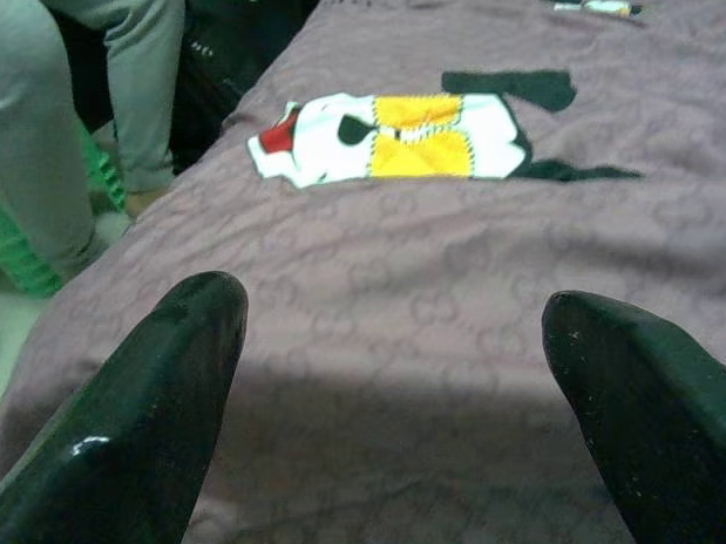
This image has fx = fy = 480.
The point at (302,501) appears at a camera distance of 21.4cm.
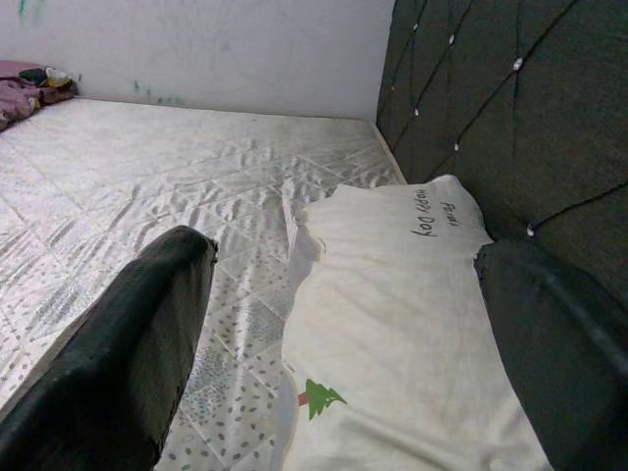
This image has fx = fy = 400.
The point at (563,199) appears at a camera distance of 48.2cm.
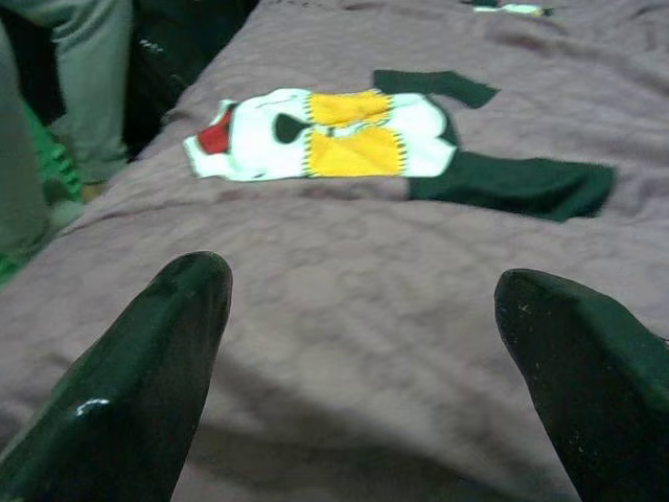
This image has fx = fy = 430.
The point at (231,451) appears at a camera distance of 14.4cm.
